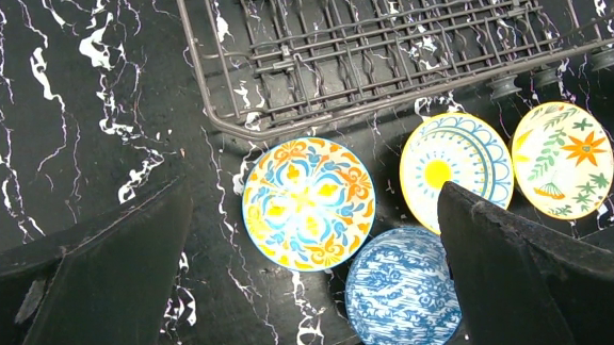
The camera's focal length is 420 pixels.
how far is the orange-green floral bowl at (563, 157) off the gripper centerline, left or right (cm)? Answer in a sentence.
The side-to-side move that centers the gripper on the orange-green floral bowl at (563, 157) is 28.3 cm right.

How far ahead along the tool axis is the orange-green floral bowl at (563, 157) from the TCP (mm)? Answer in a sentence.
The forward distance from the fingertips along the approach axis to the orange-green floral bowl at (563, 157) is 204 mm.

